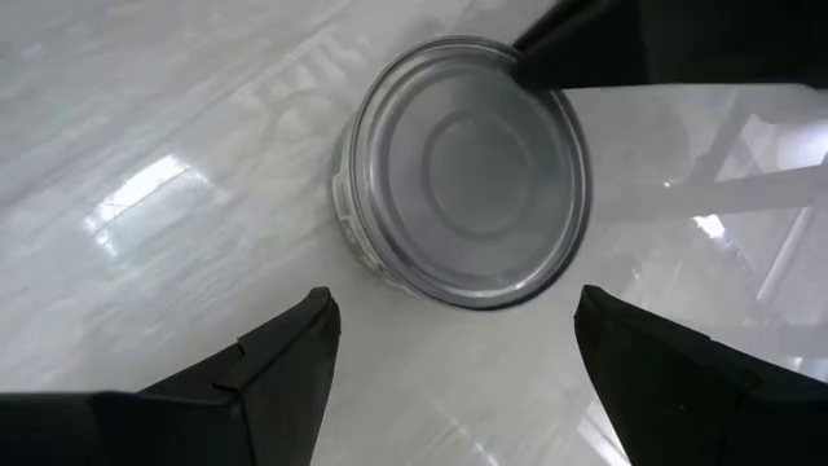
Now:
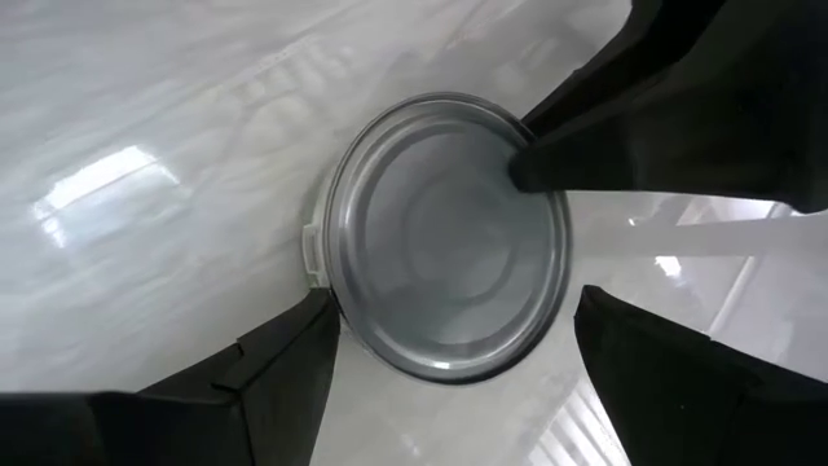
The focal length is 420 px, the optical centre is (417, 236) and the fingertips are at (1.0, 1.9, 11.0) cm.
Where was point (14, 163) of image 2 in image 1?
[66, 181]
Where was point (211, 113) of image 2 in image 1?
[238, 115]
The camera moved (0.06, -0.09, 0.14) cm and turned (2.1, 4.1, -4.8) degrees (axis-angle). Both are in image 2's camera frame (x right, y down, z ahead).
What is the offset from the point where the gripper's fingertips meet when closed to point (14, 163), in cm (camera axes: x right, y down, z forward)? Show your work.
Same point in image 1: (66, 181)
Lens distortion: small
Without the rotation = (66, 181) rotated by (-2.1, -4.1, 4.8) degrees = (20, 161)
Parallax in x = 20 − 14 = 6 px, too small to triangulate
Depth ≈ 10.1 cm
Right of the camera = (x − centre x) × depth ÷ focal length = (14 − 417) × 10.1 ÷ 420 = -9.7 cm
Down from the camera = (y − centre y) × depth ÷ focal length = (163 − 236) × 10.1 ÷ 420 = -1.8 cm
From the fingertips = (right, down, depth) − fingertips = (-9.7, -1.8, 10.1) − (1.0, 1.9, 11.0) = (-10.7, -3.7, -0.9) cm
Between the fingers? no
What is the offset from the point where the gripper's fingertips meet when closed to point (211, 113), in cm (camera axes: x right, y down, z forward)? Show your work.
Same point in image 1: (238, 115)
Lens distortion: small
Without the rotation = (238, 115) rotated by (-2.1, -4.1, 4.8) degrees = (214, 112)
Parallax in x = 214 − 211 = 3 px, too small to triangulate
Depth ≈ 12.1 cm
Right of the camera = (x − centre x) × depth ÷ focal length = (211 − 417) × 12.1 ÷ 420 = -5.9 cm
Down from the camera = (y − centre y) × depth ÷ focal length = (113 − 236) × 12.1 ÷ 420 = -3.5 cm
From the fingertips = (right, down, depth) − fingertips = (-5.9, -3.5, 12.1) − (1.0, 1.9, 11.0) = (-6.9, -5.4, 1.1) cm
Between the fingers? no
